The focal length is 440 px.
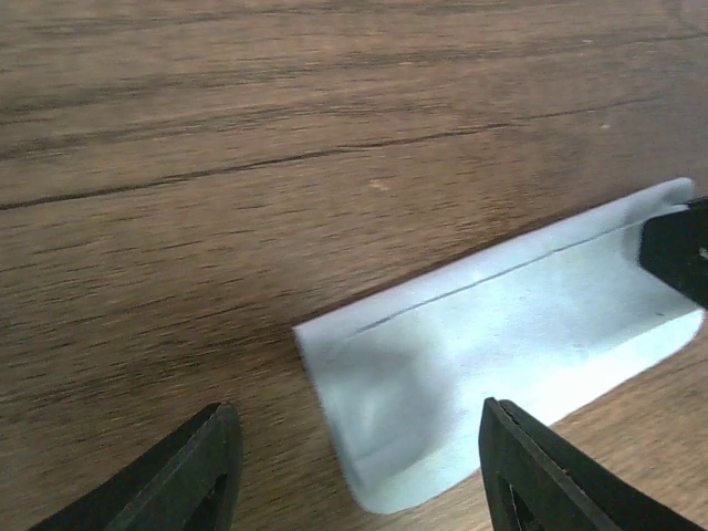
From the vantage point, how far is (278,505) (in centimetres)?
10.1

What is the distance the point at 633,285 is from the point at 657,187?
3.7cm

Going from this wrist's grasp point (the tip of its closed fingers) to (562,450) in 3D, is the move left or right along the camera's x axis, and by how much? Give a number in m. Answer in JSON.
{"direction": "right", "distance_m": 0.031}

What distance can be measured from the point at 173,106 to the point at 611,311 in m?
0.134

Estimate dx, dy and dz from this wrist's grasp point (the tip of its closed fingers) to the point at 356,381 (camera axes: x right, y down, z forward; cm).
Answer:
(-0.1, -0.7, 1.2)

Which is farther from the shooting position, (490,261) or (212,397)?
(490,261)

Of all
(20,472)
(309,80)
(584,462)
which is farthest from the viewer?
(309,80)

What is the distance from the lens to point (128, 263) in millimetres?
94

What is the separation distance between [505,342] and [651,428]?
6.6 cm

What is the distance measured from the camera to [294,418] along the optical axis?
0.104m

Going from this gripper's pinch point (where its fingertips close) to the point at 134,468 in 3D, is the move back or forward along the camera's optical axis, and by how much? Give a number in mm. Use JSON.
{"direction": "back", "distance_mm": 31}

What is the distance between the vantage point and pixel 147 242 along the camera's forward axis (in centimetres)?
9.6

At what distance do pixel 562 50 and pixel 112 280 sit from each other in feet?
0.477

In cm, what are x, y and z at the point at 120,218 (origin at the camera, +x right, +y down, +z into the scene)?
(-5.2, -1.1, 9.4)

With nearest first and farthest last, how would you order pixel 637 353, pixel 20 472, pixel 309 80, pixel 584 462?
pixel 584 462, pixel 20 472, pixel 309 80, pixel 637 353

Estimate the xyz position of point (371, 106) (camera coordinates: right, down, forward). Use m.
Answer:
(0.003, -0.043, 0.115)

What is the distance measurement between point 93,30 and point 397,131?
0.074 m

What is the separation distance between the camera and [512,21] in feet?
0.431

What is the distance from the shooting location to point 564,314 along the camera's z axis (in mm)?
127

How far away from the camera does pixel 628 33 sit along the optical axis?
0.147 metres

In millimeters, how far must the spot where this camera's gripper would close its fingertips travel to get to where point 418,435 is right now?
23

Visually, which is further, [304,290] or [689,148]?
[689,148]

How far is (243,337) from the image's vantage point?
10.1 centimetres

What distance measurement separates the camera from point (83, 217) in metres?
0.092

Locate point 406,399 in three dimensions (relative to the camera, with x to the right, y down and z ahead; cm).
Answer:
(1.2, 3.3, 11.0)

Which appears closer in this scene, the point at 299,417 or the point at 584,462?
the point at 584,462

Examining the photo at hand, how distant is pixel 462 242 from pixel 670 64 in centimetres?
10.9
